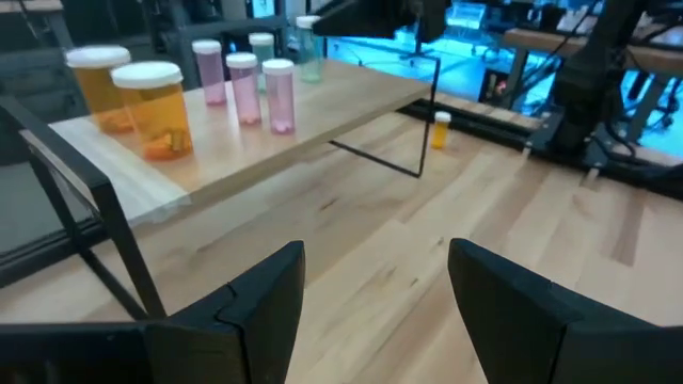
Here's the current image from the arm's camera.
Relative to the gripper, the pink bottle located at <240, 62> is on the left.
the way the white cap located at <145, 75> has to move sideways to be horizontally centred in the shot: right.
